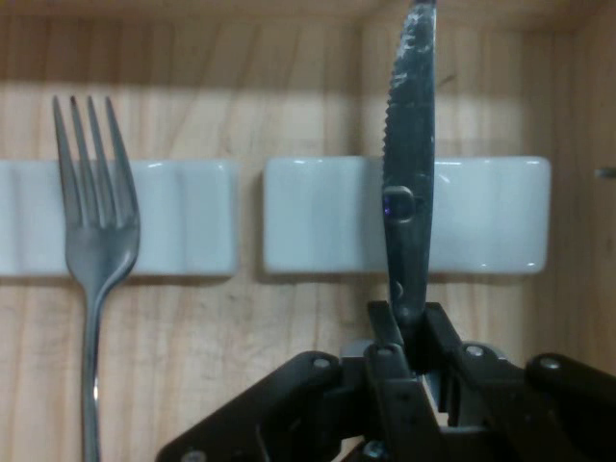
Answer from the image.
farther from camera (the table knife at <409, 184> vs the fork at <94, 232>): fork
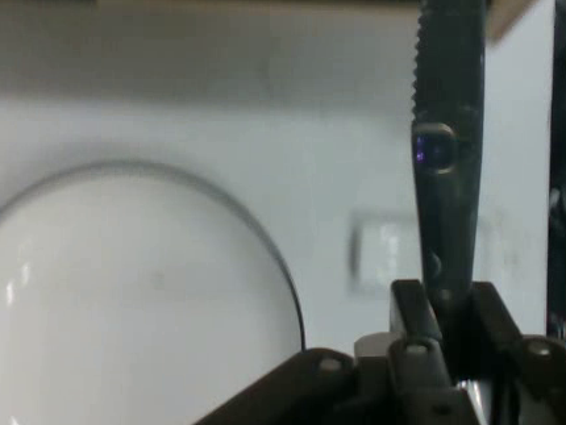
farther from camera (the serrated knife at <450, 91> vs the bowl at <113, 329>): bowl
